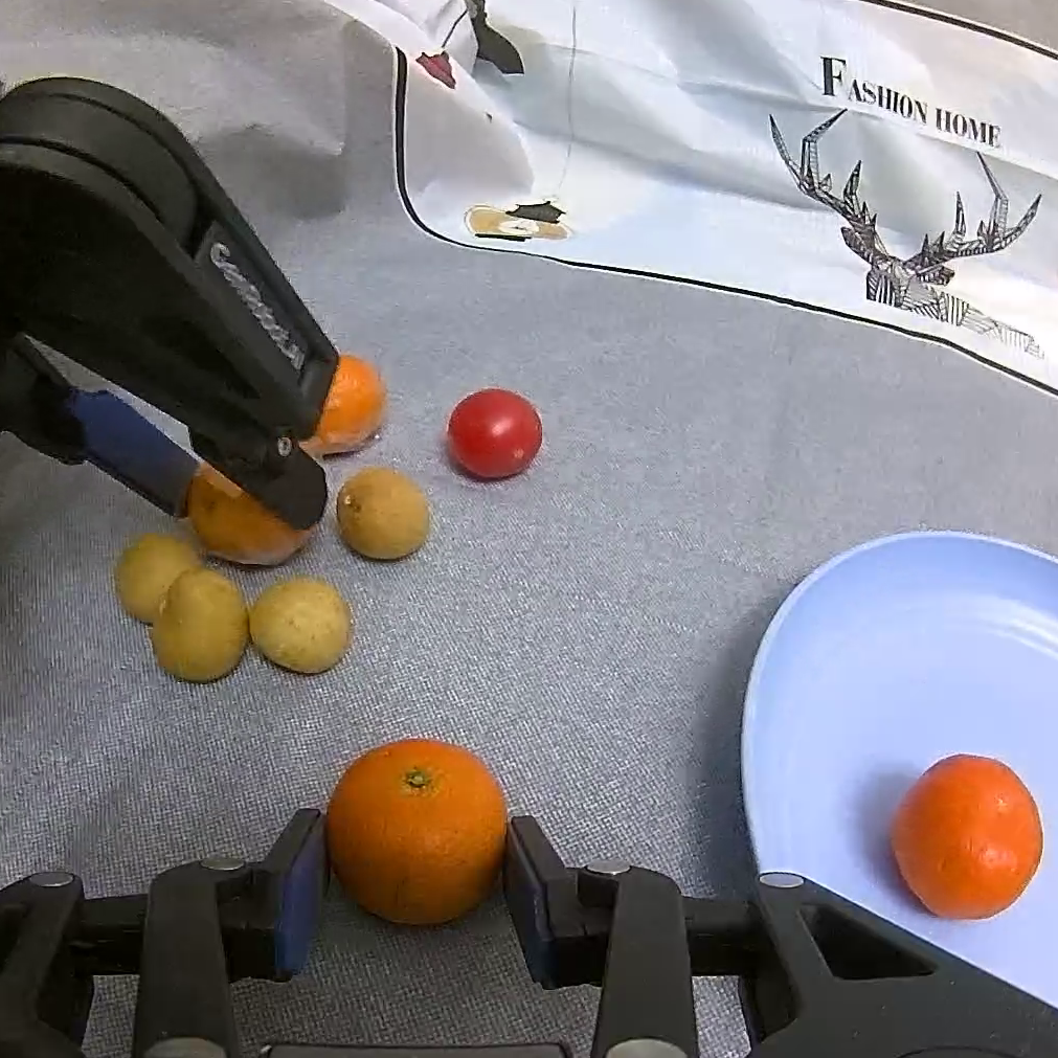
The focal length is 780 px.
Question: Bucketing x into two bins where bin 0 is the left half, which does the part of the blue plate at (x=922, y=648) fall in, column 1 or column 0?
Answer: column 1

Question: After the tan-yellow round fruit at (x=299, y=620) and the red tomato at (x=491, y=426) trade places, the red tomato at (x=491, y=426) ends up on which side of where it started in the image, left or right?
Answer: left

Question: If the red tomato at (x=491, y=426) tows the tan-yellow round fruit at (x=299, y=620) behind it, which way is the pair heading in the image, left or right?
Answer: right

